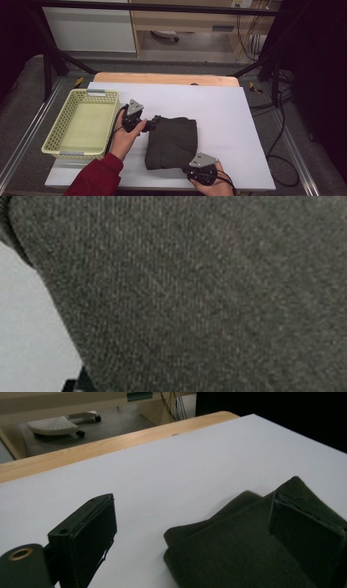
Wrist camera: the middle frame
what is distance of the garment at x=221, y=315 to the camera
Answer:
Close to 2.7 inches.
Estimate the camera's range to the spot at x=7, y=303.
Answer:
5.7 inches or so.
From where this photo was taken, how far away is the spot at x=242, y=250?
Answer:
About 2.7 inches from the camera.
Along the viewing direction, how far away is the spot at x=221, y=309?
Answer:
About 2.7 inches from the camera.
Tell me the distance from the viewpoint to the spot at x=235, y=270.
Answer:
Roughly 2.7 inches.
